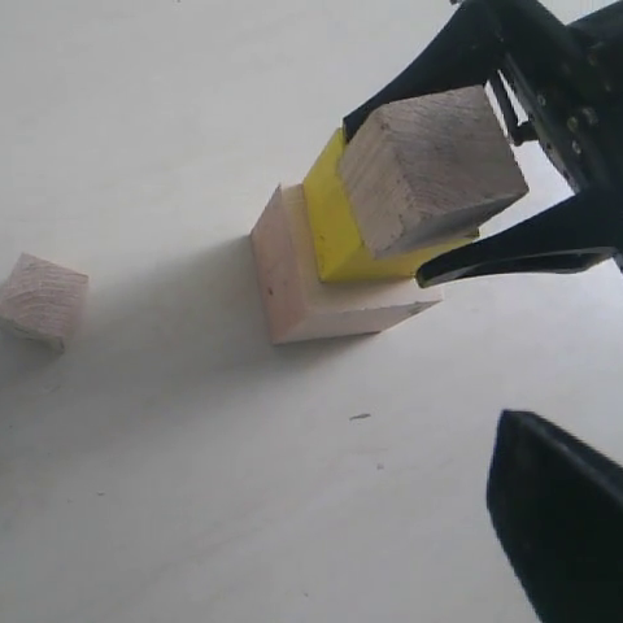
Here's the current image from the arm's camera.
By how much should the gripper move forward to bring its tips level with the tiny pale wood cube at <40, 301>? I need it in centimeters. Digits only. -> 22.0
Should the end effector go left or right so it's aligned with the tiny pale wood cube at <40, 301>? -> left
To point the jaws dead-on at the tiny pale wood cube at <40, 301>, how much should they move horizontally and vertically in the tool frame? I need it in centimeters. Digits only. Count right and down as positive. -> [-11.0, 5.9]
